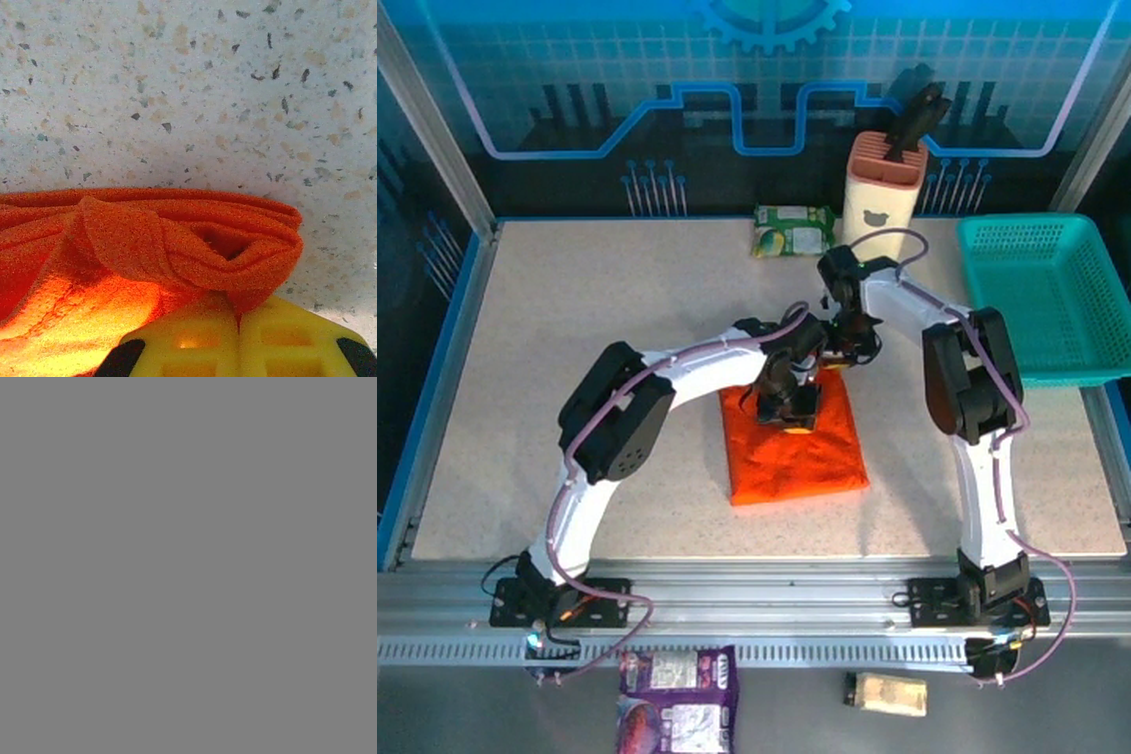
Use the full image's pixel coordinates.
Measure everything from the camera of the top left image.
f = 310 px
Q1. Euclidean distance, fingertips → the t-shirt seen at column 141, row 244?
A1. Roughly 37 millimetres.

